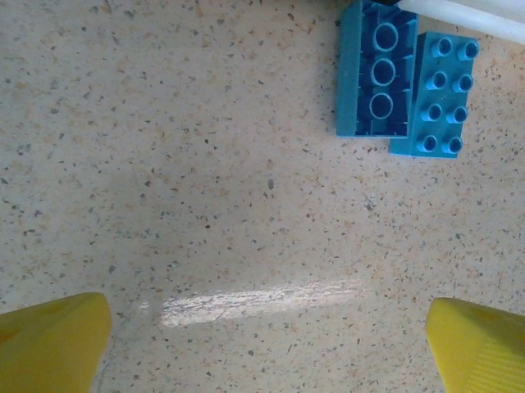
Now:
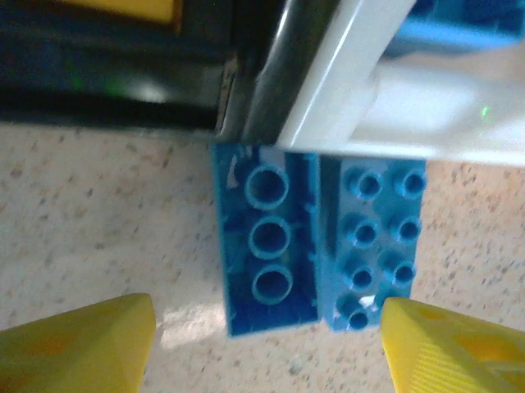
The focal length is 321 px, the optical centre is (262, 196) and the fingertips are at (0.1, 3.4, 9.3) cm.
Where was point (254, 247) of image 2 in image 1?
[374, 77]
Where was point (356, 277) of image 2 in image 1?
[431, 109]
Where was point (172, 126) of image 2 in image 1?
out of view
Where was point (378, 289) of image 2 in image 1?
[441, 126]
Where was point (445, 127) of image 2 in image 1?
out of view
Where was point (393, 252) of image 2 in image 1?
[453, 100]
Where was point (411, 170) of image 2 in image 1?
[469, 41]
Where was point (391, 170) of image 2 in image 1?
[457, 42]
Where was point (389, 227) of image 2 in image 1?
[451, 82]
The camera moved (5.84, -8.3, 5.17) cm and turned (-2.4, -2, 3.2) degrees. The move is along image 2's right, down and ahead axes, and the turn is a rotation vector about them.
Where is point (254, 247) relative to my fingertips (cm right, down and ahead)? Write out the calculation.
Same point in image 1: (374, 77)
Lens distortion: small
Without the rotation = (374, 77) rotated by (2.4, 2, -3.2) degrees = (381, 53)
Parallax in y = 53 - 247 = -194 px
Pixels from centre = 53 - 196 = -143 px
Depth = (focal length · move down - pixels from centre · move ahead) / parallax = (321 · (-8.3) - (-143) · 5.17) / (-194) = (-2664.3 - (-739.31)) / (-194) = -1924.99 / (-194) = 9.9 cm
Right of the camera = (x - centre x) · depth / focal length = (254 - 262) · 9.9 / 321 = -0.2 cm
Down from the camera = (y - centre y) · depth / focal length = (247 - 196) · 9.9 / 321 = 1.6 cm
From the fingertips = (right, down, depth) - fingertips = (-0.2, 1.6, 9.9) - (0.1, 3.4, 9.3) = (-0.3, -1.8, 0.6) cm
Would closing now pinch that exact spot? maybe
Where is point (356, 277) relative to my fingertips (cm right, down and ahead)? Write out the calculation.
Same point in image 1: (431, 109)
Lens distortion: small
Without the rotation = (431, 109) rotated by (2.4, 2, -3.2) degrees = (442, 83)
Parallax in y = 83 - 277 = -194 px
Pixels from centre = 83 - 196 = -113 px
Depth = (focal length · move down - pixels from centre · move ahead) / parallax = (321 · (-8.3) - (-113) · 5.17) / (-194) = (-2664.3 - (-584.21)) / (-194) = -2080.09 / (-194) = 10.7 cm
Right of the camera = (x - centre x) · depth / focal length = (356 - 262) · 10.7 / 321 = 3.1 cm
Down from the camera = (y - centre y) · depth / focal length = (277 - 196) · 10.7 / 321 = 2.7 cm
From the fingertips = (right, down, depth) - fingertips = (3.1, 2.7, 10.7) - (0.1, 3.4, 9.3) = (3.0, -0.7, 1.4) cm
Would closing now pinch that exact spot? no
